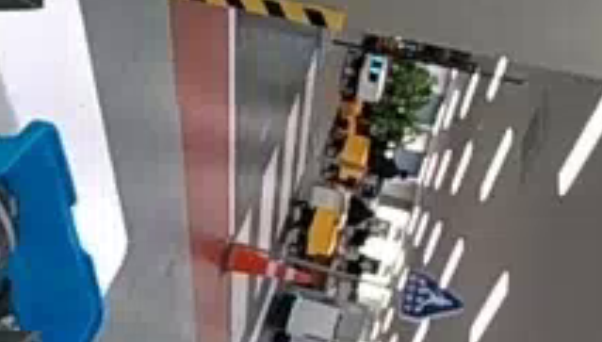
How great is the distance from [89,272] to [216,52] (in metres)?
3.119

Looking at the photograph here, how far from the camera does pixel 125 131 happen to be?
2691 mm

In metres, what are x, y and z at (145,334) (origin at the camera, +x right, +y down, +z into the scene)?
(-0.916, 0.965, 3.539)

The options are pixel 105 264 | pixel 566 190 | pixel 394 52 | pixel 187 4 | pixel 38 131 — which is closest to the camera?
pixel 38 131

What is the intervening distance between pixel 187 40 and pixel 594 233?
287.8 cm

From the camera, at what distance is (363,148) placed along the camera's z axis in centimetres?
773.0

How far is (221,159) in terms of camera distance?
14.040ft

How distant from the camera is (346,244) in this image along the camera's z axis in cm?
769.7

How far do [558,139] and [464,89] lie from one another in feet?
8.295

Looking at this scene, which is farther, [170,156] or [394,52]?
[394,52]

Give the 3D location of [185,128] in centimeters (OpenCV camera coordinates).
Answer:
(-66.2, -24.2, 344.9)

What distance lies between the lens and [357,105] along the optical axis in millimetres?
7792

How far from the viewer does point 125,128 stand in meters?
2.680

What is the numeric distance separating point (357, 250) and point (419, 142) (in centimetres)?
155.6

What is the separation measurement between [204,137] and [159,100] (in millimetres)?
850

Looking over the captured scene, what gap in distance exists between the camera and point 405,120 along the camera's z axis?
777.2 centimetres

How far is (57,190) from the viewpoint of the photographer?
0.547 m

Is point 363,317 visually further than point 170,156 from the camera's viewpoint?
Yes

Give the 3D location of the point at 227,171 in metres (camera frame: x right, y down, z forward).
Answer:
(-0.540, 0.000, 4.438)

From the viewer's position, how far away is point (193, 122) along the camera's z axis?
357.0cm

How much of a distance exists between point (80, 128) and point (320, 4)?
2043 millimetres

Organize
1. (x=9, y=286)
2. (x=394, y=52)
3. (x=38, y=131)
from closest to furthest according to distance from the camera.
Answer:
(x=38, y=131), (x=9, y=286), (x=394, y=52)

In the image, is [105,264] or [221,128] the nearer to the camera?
[105,264]
